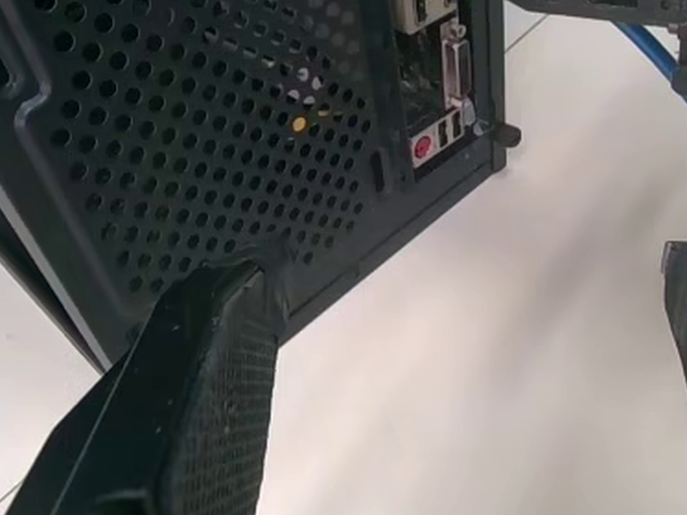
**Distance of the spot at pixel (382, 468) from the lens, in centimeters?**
Its depth is about 23.1 cm.

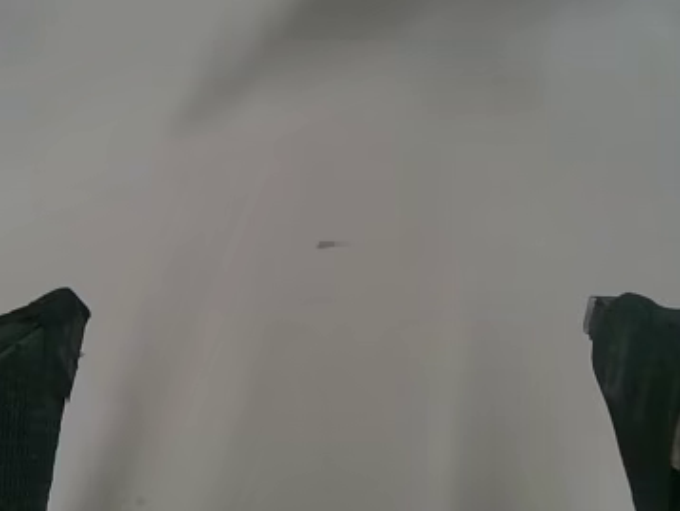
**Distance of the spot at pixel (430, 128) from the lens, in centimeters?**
Its depth is about 23.0 cm.

